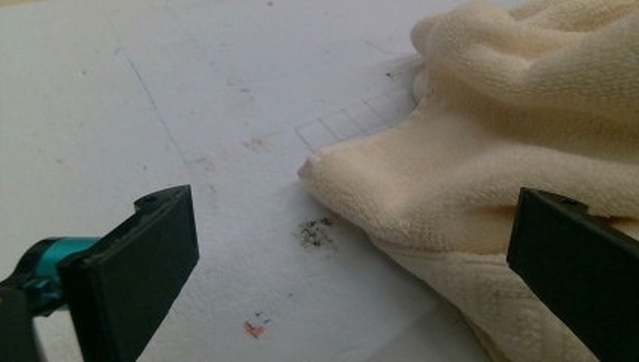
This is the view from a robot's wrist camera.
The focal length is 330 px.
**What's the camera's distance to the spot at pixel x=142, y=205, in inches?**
Roughly 3.2 inches from the viewpoint.

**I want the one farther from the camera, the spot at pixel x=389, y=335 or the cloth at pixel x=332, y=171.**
The cloth at pixel x=332, y=171 is farther.

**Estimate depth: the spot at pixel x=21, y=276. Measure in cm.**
Its depth is about 6.7 centimetres.

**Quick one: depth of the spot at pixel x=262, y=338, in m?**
The spot at pixel x=262, y=338 sits about 0.136 metres away.

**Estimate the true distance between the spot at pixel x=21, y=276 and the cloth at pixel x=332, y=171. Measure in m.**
That's roughly 0.118 metres.

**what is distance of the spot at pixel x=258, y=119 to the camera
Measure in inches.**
Somewhere near 8.6 inches.

